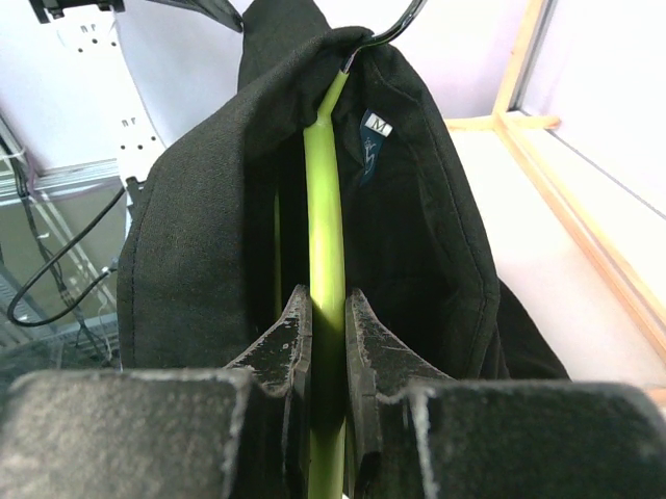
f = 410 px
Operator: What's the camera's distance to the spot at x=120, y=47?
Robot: Looks like 449 mm.
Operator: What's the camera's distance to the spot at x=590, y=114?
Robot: Looks like 795 mm.
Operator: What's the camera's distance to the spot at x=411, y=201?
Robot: Looks like 165 mm.
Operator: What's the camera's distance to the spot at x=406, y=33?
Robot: Looks like 783 mm.
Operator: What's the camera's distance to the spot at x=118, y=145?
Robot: Looks like 451 mm.
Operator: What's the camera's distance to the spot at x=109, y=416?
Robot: Looks like 32 mm.
